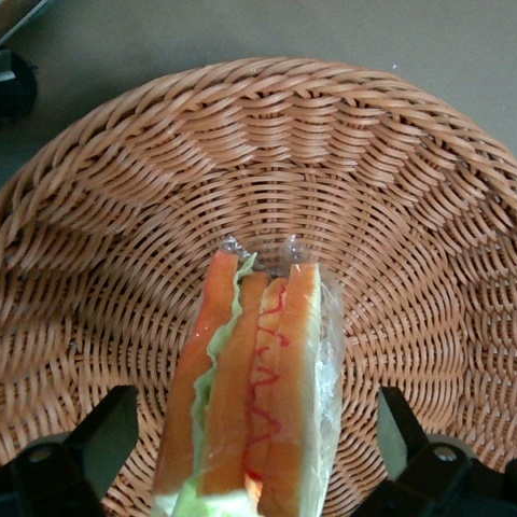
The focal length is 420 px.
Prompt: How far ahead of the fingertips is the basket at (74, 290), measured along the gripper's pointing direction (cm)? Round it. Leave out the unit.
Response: 5

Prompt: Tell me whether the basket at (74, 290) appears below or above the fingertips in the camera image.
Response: above

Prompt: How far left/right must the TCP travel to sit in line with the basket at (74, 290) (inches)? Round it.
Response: left 4

